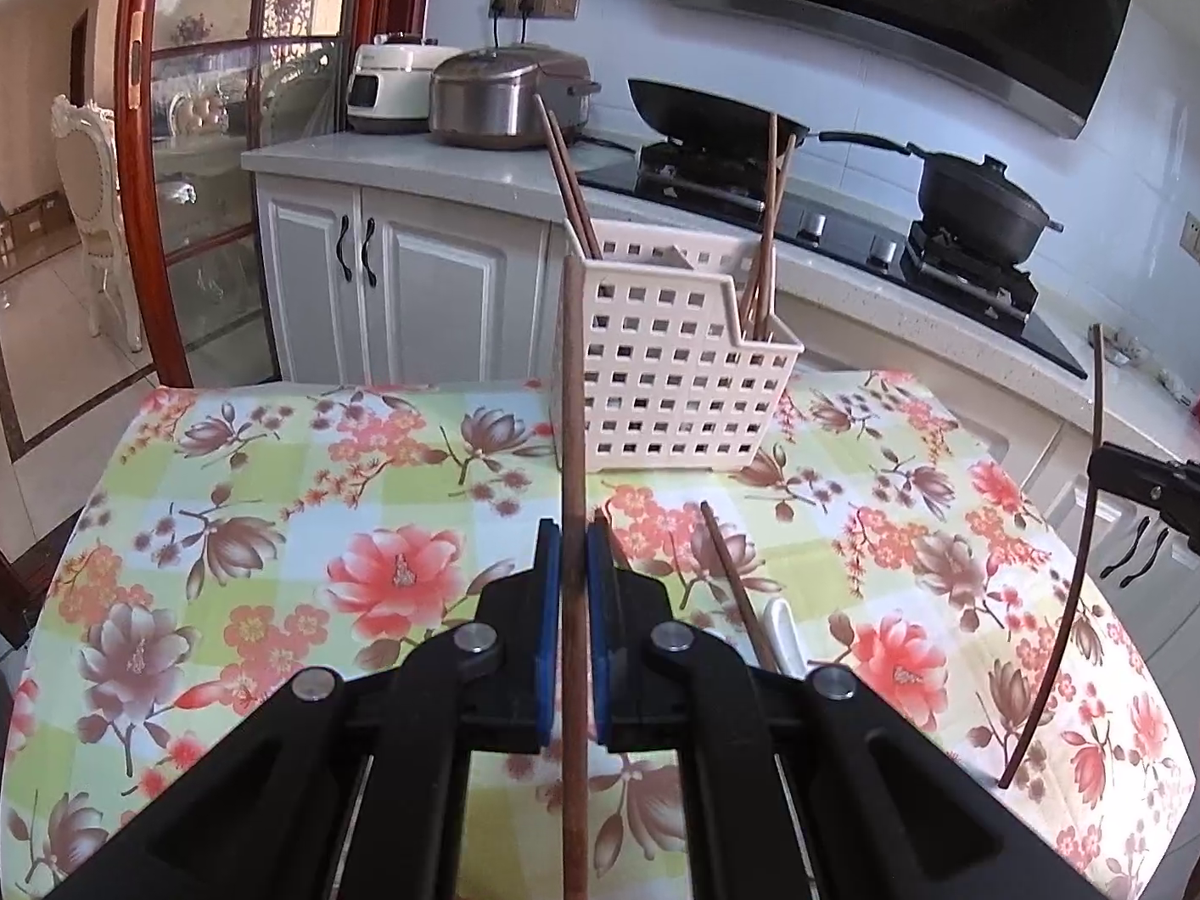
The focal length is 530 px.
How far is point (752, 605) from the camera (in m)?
0.27
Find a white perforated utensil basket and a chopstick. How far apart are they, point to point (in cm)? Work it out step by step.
White perforated utensil basket: at (677, 390), depth ≈ 31.0 cm
Chopstick: at (757, 636), depth ≈ 25.0 cm
Difference across the image ≈ 13.7 cm
Depth difference = 31.0 - 25.0 = 6.0 cm
Distance = √(difference across the image² + depth difference²) = √(13.7² + 6.0²) = 15.0 cm
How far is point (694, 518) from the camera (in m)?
0.32
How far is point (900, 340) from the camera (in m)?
0.51
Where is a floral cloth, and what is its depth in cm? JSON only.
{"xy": [267, 532], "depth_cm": 26.4}
